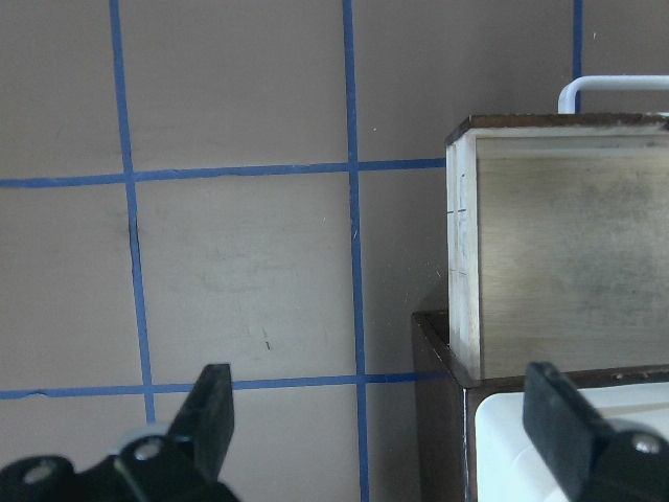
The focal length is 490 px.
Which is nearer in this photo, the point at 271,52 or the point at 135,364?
the point at 271,52

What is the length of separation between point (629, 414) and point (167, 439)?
291 millimetres

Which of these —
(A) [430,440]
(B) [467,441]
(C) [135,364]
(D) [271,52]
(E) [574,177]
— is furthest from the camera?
(C) [135,364]

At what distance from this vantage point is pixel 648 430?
28.1 cm

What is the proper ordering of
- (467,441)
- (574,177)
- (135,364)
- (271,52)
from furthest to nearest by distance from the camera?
(135,364) > (271,52) > (574,177) > (467,441)

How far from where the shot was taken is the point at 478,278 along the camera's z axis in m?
0.41

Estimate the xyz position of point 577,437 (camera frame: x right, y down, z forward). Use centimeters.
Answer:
(5.2, 4.2, 10.9)

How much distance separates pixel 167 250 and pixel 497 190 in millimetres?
345

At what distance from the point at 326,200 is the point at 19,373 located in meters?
0.39

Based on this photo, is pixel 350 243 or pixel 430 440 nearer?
pixel 430 440

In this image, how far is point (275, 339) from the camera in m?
0.54

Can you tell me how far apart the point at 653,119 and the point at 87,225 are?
0.53 metres

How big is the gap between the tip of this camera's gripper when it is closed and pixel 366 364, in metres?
0.40

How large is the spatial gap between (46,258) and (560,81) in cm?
58.4

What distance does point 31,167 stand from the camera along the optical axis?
518 mm

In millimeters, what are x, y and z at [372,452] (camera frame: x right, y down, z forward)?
(34, 232, 560)

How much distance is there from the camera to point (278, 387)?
550 millimetres

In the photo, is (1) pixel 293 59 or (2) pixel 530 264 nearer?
(2) pixel 530 264

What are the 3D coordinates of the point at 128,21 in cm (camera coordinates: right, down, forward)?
(-22.2, -23.6, 50.3)

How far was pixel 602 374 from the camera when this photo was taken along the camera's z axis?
1.095 ft

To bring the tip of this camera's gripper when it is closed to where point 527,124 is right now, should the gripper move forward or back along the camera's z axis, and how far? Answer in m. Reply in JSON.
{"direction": "forward", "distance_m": 0.185}

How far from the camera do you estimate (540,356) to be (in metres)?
0.41

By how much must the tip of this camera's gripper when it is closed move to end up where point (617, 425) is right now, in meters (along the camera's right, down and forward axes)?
(0.149, 0.064, 0.126)

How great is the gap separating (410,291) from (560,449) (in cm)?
42.3

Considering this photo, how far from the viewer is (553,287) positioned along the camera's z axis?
0.41 metres

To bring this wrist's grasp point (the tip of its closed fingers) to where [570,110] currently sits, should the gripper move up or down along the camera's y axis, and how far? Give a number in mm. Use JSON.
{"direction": "up", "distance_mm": 145}

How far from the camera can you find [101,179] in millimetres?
521
